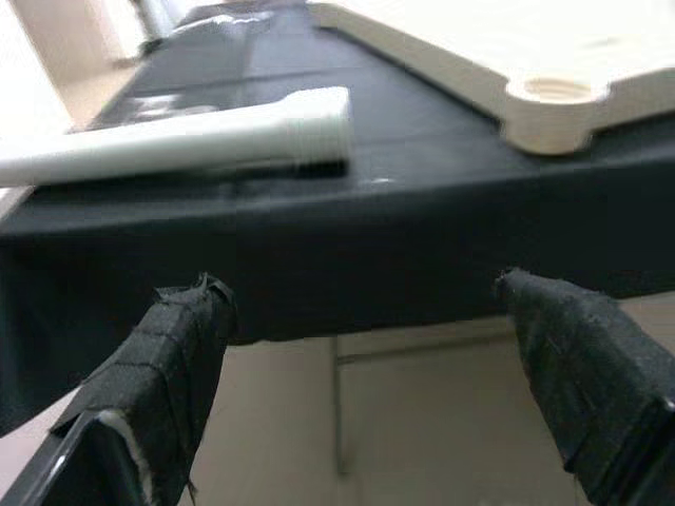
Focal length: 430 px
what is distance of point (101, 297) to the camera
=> 0.238 m
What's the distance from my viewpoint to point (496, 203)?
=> 0.224 m
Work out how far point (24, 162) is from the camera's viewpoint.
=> 0.242 m
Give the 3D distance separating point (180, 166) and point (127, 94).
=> 0.225 m
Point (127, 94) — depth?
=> 0.406 m
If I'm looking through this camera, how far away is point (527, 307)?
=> 0.092 m
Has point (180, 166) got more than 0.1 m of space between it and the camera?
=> yes
